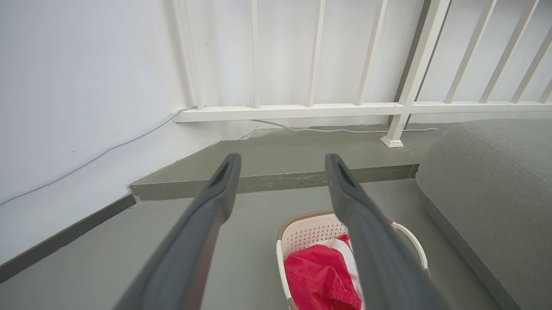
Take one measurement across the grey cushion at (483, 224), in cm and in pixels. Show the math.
Real size ~ 40.3 cm
Edges: (483, 120), (483, 283)
Size in pixels = 283 - 120 = 163 px
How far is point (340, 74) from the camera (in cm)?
96.7
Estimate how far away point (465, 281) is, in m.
0.499
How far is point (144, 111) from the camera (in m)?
0.625
